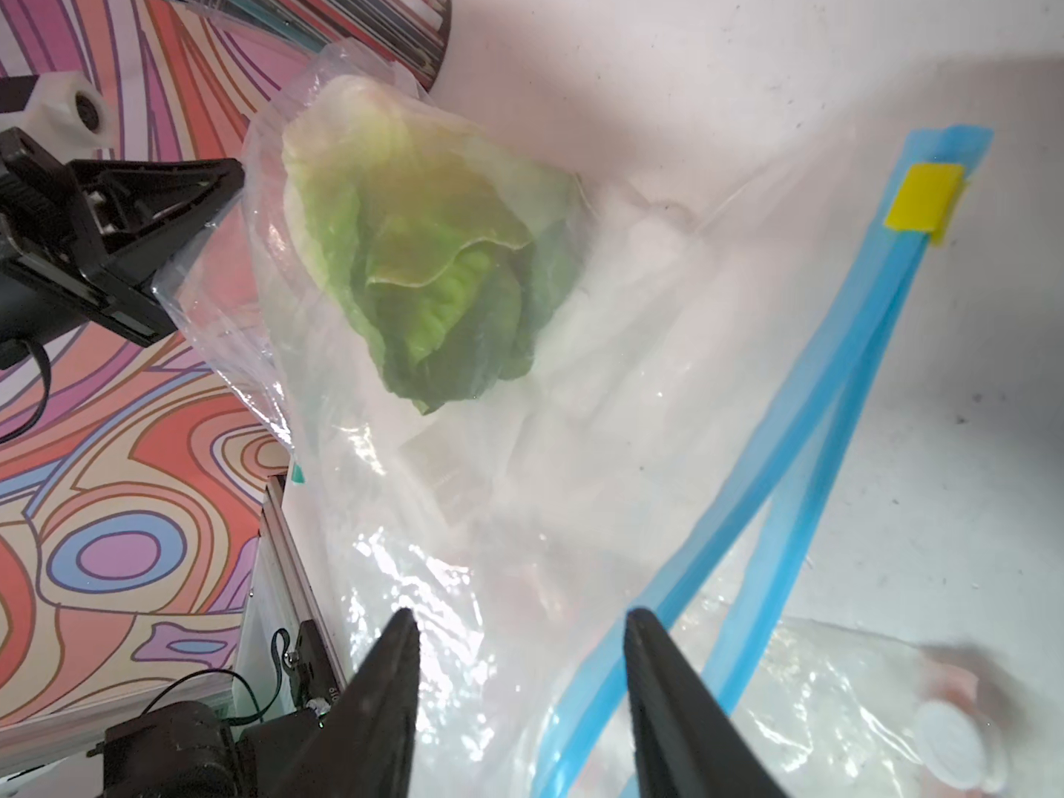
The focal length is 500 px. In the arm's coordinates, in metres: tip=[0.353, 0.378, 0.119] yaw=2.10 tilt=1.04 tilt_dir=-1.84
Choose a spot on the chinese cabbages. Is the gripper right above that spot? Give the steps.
Chinese cabbages: at (435, 254)
Spot straight below the gripper: (763, 569)
Offset right in the image ≈ -0.077 m
Offset up in the image ≈ 0.102 m
Image right, in the arm's axes = (cos(yaw), sin(yaw)) = (cos(2.10), sin(2.10)) = (-0.505, 0.863)
Image up, in the arm's axes = (-sin(yaw), cos(yaw)) = (-0.863, -0.505)
Move = offset right · image right + offset up · image up = -0.077 · (-0.505, 0.863) + 0.102 · (-0.863, -0.505) = (-0.049, -0.118) m
Goal = tip + move = (0.353, 0.378) + (-0.049, -0.118) = (0.304, 0.260) m
Length of the move = √((-0.049)² + (-0.118)²) = 0.128 m
Lined up (within 0.02 m)? 0.128 ≥ 0.02, so no
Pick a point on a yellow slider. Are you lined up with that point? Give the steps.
Yellow slider: at (923, 204)
Spot straight below the gripper: (763, 569)
Offset right in the image ≈ 0.056 m
Offset up in the image ≈ 0.088 m
Image right, in the arm's axes = (cos(yaw), sin(yaw)) = (cos(2.10), sin(2.10)) = (-0.505, 0.863)
Image up, in the arm's axes = (-sin(yaw), cos(yaw)) = (-0.863, -0.505)
Move = offset right · image right + offset up · image up = 0.056 · (-0.505, 0.863) + 0.088 · (-0.863, -0.505) = (-0.104, 0.004) m
Goal = tip + move = (0.353, 0.378) + (-0.104, 0.004) = (0.249, 0.382) m
Length of the move = √((-0.104)² + 0.004²) = 0.104 m
Lined up (within 0.02 m)? 0.104 ≥ 0.02, so no
